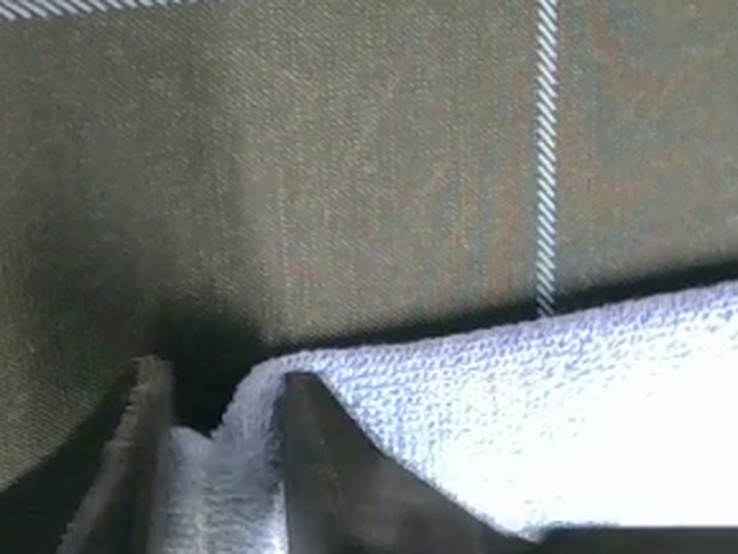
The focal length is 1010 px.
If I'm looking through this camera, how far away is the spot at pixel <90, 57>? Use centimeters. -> 13.3 cm
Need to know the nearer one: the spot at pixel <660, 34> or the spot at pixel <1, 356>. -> the spot at pixel <1, 356>
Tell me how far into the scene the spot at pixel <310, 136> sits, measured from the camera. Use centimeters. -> 14.8 cm
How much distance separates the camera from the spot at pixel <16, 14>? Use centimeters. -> 12.8 cm
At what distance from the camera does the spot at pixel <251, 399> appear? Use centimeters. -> 14.9 cm
